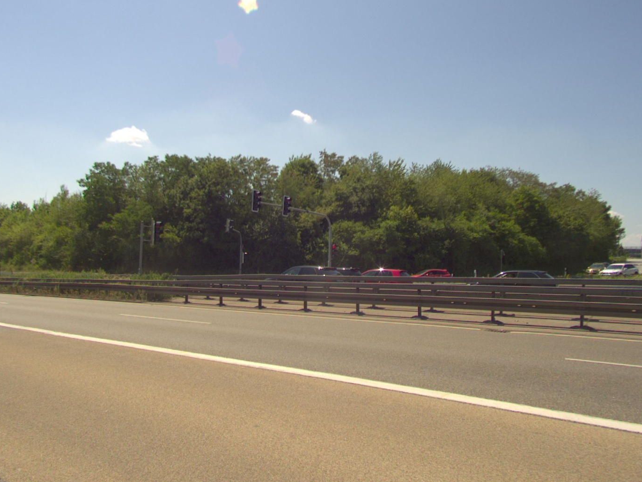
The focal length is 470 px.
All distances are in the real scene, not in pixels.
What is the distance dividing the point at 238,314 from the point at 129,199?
56.0m

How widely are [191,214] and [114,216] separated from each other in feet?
60.2

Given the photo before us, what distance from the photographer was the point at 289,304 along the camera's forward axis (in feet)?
60.1

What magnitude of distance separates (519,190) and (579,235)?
10.7m

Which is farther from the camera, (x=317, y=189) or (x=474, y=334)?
(x=317, y=189)

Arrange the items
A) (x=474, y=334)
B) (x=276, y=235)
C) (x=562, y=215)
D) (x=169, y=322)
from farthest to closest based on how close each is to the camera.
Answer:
1. (x=562, y=215)
2. (x=276, y=235)
3. (x=169, y=322)
4. (x=474, y=334)

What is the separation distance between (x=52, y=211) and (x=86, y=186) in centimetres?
1089

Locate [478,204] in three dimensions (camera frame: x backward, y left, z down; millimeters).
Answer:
(-67214, -21680, -4927)

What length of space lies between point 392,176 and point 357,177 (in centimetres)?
471

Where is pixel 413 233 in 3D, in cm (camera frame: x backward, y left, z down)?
(-5686, -1093, -84)

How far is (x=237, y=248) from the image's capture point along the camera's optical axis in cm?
5512

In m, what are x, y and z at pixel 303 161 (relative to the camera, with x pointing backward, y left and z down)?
(-67.92, 2.59, -11.08)

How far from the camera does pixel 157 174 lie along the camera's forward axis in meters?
60.0

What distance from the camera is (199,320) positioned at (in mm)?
13117

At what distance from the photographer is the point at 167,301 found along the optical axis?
20.4m

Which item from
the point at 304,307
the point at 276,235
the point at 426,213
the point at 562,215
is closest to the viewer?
the point at 304,307

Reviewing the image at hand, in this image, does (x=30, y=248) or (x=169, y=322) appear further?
(x=30, y=248)

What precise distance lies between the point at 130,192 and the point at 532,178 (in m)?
60.9

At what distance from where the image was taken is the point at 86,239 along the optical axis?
61642mm

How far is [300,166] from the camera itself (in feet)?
217

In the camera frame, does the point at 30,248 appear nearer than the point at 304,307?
No

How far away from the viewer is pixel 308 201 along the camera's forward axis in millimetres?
60493

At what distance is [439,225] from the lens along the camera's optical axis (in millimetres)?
57592
